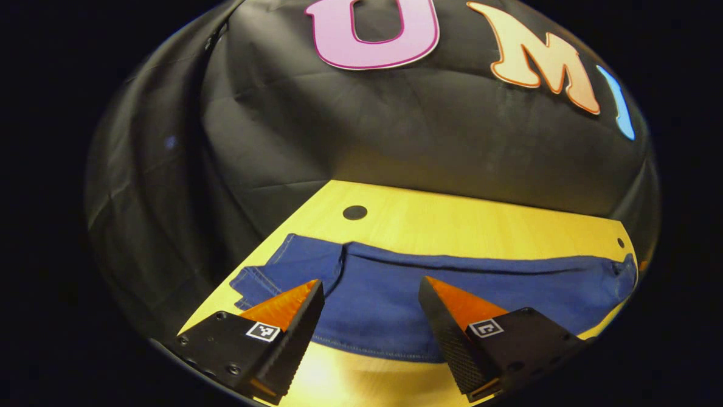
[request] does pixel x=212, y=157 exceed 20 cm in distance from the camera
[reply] Yes
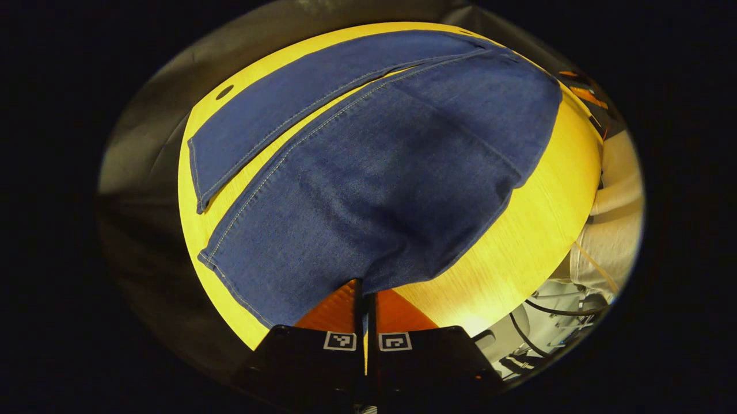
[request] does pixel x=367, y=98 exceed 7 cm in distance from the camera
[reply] Yes
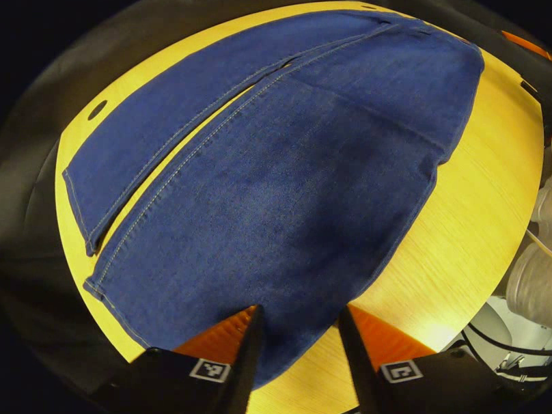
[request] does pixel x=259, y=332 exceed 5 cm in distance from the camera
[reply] Yes
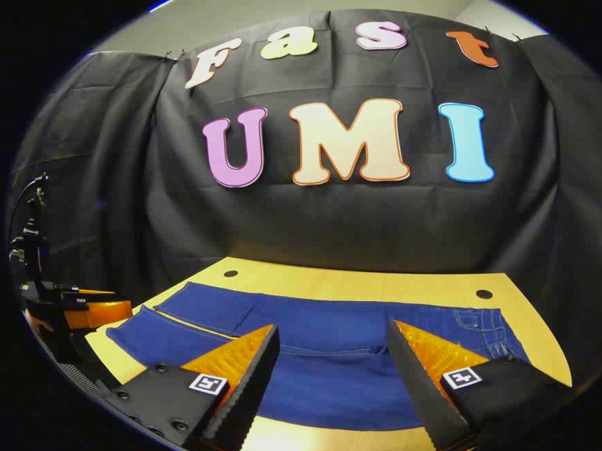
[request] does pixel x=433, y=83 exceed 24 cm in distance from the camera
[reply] Yes
